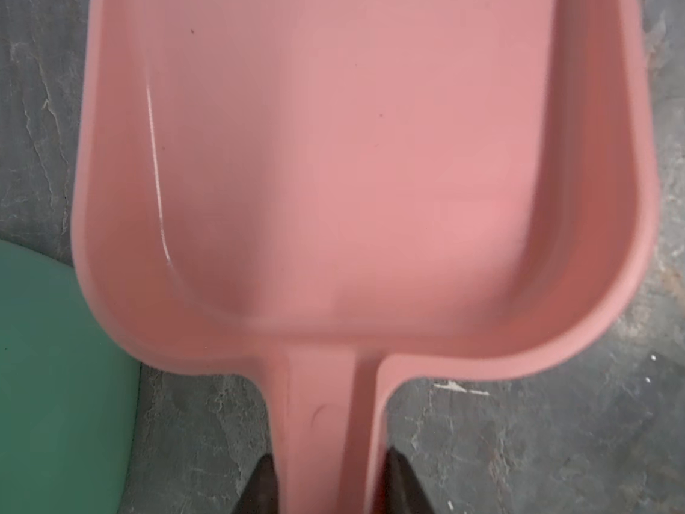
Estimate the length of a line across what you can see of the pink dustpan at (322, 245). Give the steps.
Actual size ~ 13.2 cm
Edges: (76, 267), (658, 215)
Size in the image = sqrt((658 - 76)**2 + (267 - 215)**2) = 584 px
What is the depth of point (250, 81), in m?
0.121
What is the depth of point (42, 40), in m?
0.249
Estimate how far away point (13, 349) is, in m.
0.168
